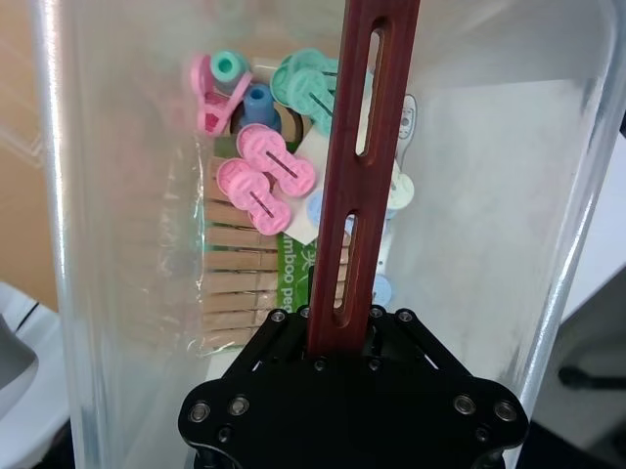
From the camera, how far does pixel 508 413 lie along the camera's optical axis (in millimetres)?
107

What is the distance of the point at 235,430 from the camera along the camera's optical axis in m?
0.103

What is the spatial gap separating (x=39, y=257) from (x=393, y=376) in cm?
42.1

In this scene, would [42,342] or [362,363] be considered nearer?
[362,363]

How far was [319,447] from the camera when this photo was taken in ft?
0.324

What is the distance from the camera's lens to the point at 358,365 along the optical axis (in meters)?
0.123

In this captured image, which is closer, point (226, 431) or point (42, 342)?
point (226, 431)

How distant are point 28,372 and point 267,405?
1.607 ft

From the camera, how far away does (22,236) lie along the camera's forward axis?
392 mm

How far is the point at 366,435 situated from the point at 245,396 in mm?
37

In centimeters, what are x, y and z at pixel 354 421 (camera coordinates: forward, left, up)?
(10.5, -1.2, -5.1)

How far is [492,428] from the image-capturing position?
103 mm

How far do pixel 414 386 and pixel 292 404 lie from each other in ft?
0.121

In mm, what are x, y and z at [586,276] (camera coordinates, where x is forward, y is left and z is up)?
(380, -275, -41)

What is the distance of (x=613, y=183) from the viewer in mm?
369

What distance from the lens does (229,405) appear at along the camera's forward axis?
0.363ft

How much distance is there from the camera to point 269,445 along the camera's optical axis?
0.326 ft

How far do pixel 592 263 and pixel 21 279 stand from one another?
58.9 centimetres

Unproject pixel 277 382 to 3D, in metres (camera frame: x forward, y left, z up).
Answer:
(0.118, 0.010, -0.045)

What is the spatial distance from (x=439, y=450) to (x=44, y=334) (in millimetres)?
660
